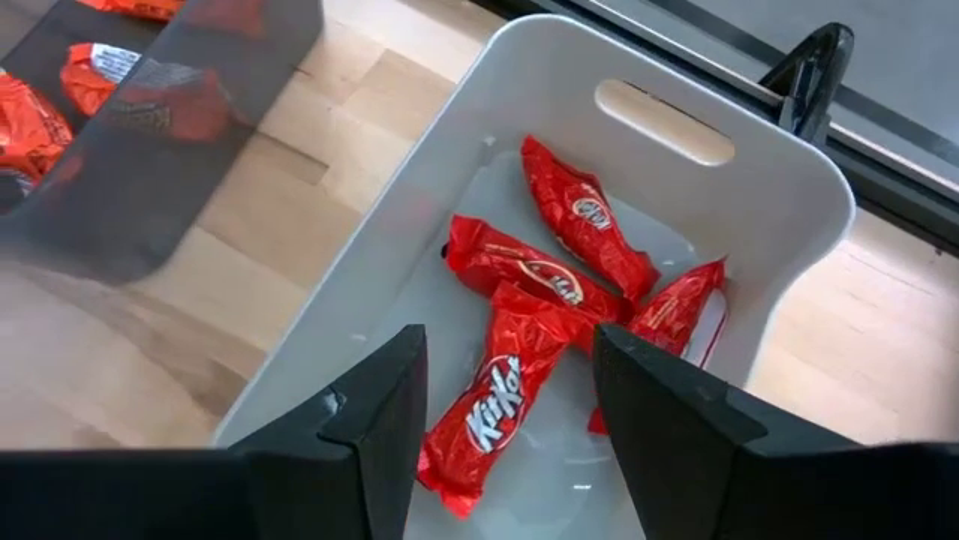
**Which of the red KitKat packet at [534, 327] or the red candy wrapper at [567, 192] survives longer if the picture is cropped upward from its bottom?**
The red candy wrapper

**If the white bin at [757, 209] were slid straight up to the top edge of the photo, would it still be in the right half?**
Yes

**If the white bin at [757, 209] were pushed sideways toward the image's nearest edge, would it go left or right?**
Right

